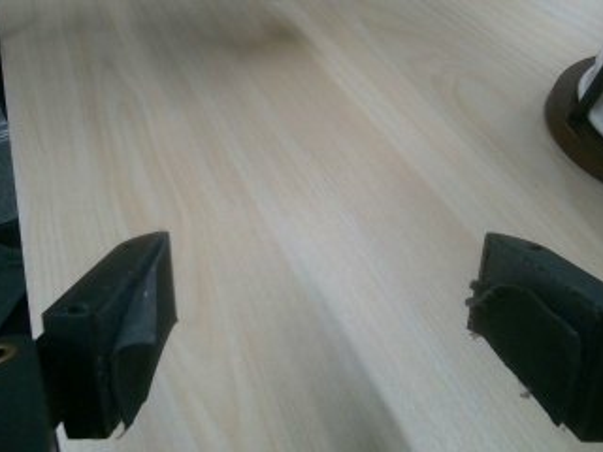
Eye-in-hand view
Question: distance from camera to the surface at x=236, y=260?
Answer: It's roughly 18.1 cm from the lens.

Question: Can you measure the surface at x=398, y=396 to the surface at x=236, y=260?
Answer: I'd say 8.5 cm.

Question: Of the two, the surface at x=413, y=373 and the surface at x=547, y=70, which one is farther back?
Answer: It would be the surface at x=547, y=70.

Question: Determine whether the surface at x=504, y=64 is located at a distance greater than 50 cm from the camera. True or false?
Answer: false

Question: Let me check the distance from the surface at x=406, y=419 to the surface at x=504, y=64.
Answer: It's about 22.4 cm.

